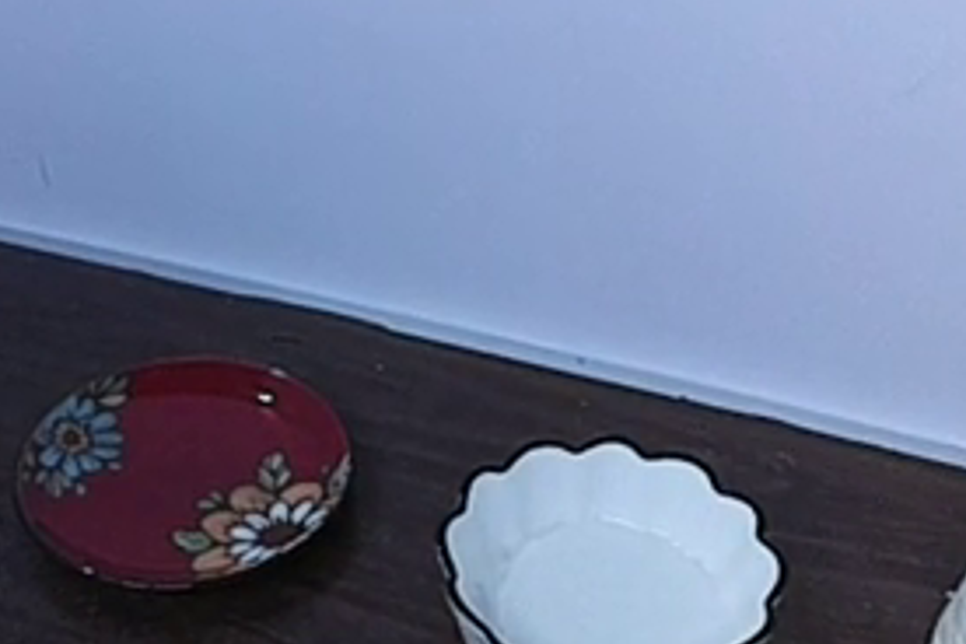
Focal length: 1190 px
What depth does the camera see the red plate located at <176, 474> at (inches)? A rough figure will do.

22 in

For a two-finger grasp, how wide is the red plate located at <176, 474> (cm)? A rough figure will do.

16 cm

